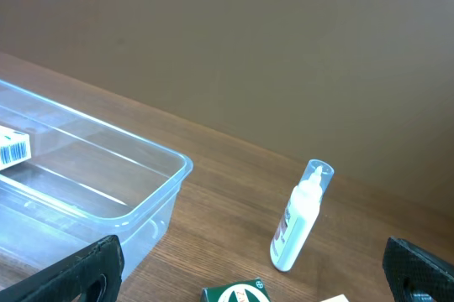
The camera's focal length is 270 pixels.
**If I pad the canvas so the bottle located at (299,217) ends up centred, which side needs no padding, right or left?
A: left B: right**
A: left

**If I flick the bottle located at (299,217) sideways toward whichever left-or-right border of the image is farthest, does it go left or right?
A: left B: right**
A: left

